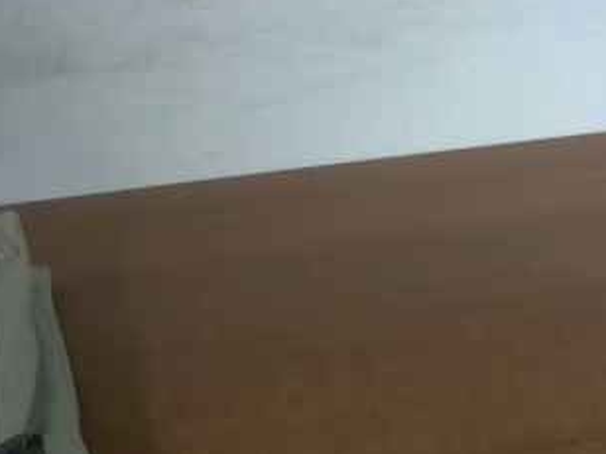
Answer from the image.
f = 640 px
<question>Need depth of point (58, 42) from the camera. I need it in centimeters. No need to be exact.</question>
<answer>58 centimeters.</answer>
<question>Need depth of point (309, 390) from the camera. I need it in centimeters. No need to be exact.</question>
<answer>36 centimeters.</answer>
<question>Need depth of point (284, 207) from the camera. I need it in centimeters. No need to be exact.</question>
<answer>56 centimeters.</answer>
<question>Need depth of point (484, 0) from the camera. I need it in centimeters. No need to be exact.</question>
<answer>58 centimeters.</answer>
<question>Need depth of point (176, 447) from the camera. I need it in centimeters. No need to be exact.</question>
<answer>33 centimeters.</answer>
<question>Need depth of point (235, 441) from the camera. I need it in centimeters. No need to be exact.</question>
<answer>33 centimeters.</answer>
